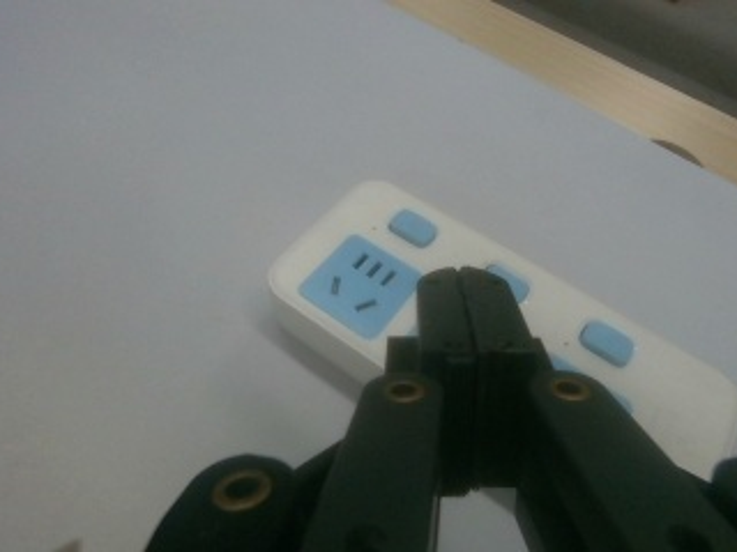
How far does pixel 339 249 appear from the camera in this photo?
0.19 m

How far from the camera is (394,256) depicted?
0.628ft

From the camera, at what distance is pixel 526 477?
74mm

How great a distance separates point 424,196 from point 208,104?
0.13 meters

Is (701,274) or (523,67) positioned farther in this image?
(523,67)

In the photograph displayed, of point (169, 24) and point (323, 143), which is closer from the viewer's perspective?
point (323, 143)

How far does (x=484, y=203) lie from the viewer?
248 mm

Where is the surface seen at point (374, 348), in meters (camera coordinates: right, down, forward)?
(0.002, 0.025, 0.170)

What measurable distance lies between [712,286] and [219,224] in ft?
0.77

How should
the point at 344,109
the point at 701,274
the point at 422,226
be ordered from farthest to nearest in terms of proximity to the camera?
the point at 344,109 > the point at 701,274 > the point at 422,226

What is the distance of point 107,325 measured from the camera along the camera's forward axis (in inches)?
8.14

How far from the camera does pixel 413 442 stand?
2.42 inches

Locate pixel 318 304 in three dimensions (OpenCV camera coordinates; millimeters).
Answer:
(-17, 10, 179)

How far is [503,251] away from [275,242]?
102 millimetres

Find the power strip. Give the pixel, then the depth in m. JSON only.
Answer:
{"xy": [556, 316], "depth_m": 0.178}

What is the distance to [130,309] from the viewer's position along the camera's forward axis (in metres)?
0.21

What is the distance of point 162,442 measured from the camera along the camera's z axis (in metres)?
0.18

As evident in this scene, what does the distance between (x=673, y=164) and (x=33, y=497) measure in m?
0.33
